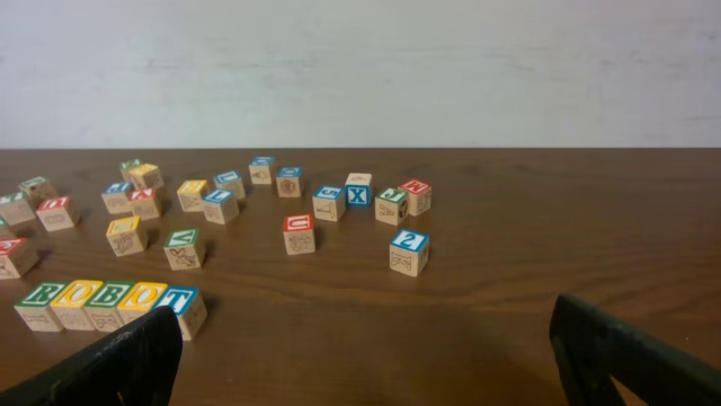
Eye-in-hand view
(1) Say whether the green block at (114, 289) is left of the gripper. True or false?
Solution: True.
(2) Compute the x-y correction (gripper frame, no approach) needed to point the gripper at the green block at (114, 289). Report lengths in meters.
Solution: Left by 0.209 m, down by 0.127 m.
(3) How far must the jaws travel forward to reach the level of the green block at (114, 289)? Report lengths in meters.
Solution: 0.178 m.
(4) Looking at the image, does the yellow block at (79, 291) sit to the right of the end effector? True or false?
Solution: False.
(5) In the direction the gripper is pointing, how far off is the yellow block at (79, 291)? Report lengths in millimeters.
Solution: 177 mm.
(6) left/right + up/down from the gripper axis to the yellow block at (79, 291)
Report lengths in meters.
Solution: Left by 0.239 m, down by 0.128 m.
